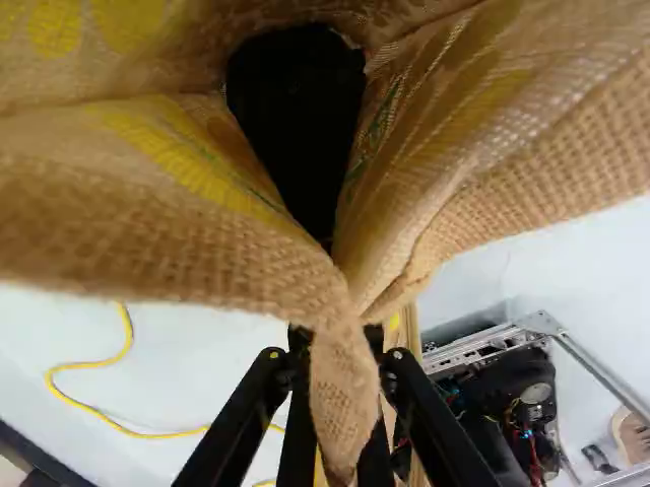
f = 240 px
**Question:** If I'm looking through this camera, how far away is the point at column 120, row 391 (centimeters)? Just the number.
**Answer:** 61.2

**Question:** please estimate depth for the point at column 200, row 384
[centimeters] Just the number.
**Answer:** 60.3

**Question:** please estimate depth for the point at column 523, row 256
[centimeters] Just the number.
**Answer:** 47.3

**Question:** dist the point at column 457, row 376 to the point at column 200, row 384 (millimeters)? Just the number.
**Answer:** 599

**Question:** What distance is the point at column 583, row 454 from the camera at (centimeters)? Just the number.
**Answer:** 80.5

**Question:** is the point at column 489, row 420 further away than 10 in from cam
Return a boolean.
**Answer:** True

